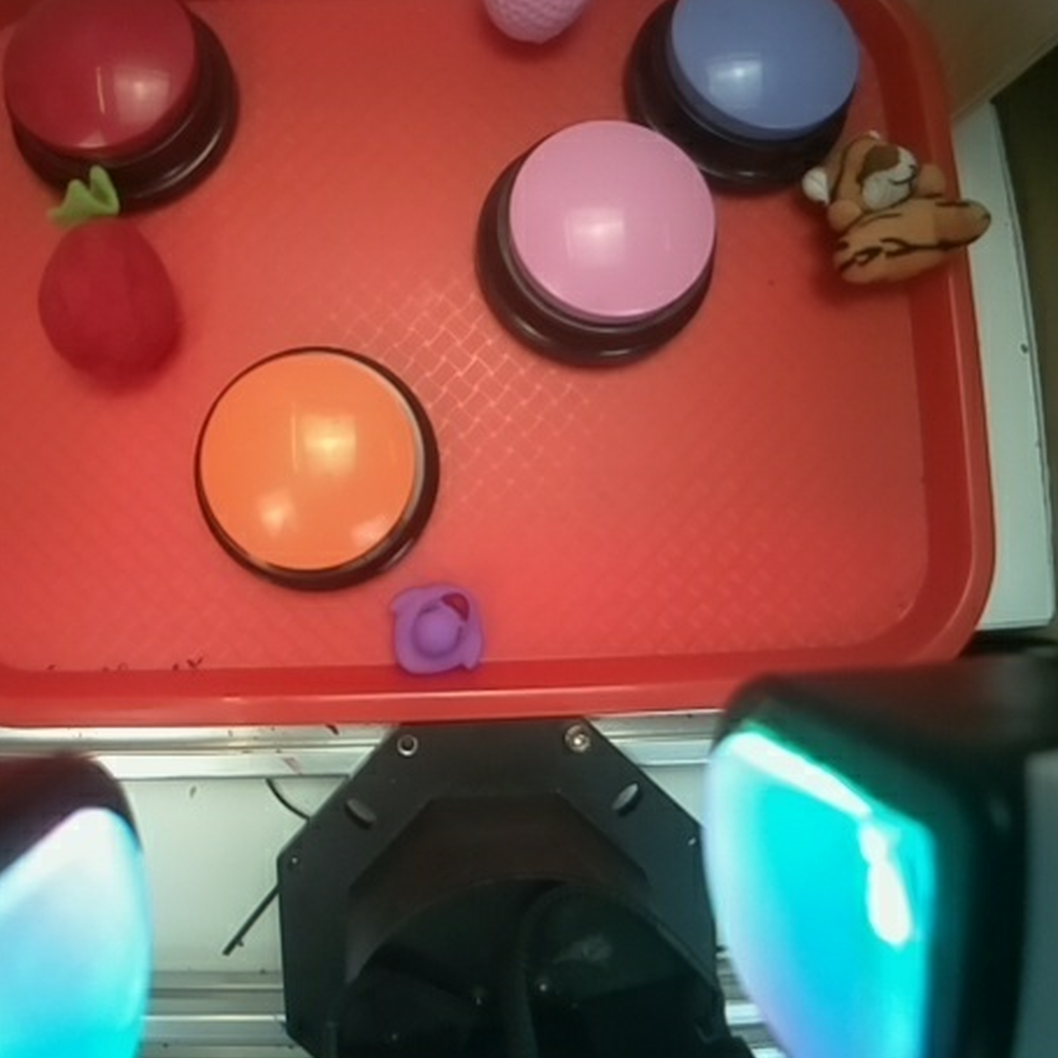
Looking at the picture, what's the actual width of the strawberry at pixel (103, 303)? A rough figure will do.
5 cm
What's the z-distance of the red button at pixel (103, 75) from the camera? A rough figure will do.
26 cm
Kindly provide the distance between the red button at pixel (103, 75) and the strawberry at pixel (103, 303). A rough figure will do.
9 cm
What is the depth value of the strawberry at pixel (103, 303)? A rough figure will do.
25 cm
